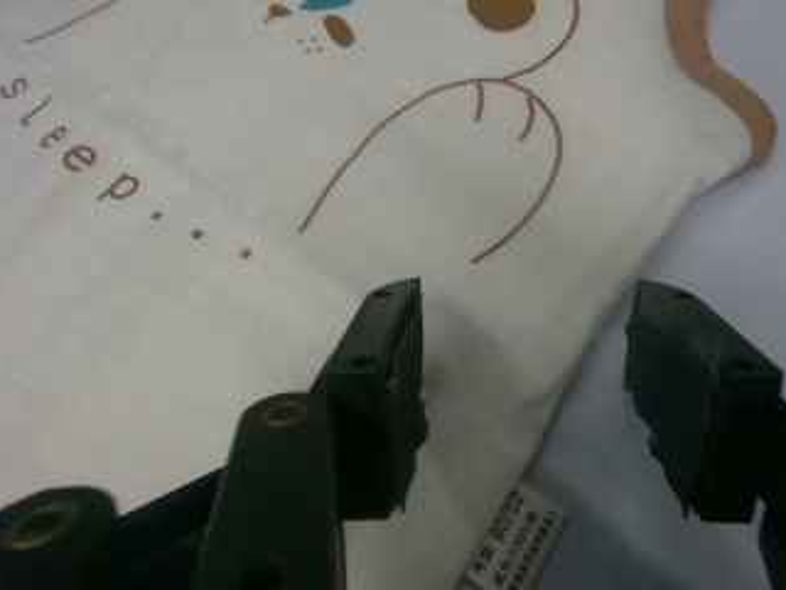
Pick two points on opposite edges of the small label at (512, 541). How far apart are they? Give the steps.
True span ≈ 1.1 cm
Endpoints: (491, 529), (544, 560)
Span in pixels = √((544 - 491)² + (560 - 529)²) = 61 px
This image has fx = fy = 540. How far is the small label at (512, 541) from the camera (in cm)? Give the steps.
Distance = focal length × true span / span in pixels = 540 × 1.1 / 61 = 9.7 cm
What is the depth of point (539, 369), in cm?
11.0
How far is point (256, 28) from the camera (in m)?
0.160
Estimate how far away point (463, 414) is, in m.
0.106
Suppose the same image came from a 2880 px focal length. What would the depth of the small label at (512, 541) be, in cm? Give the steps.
Distance = focal length × true span / span in pixels = 2880 × 1.1 / 61 = 51.9 cm
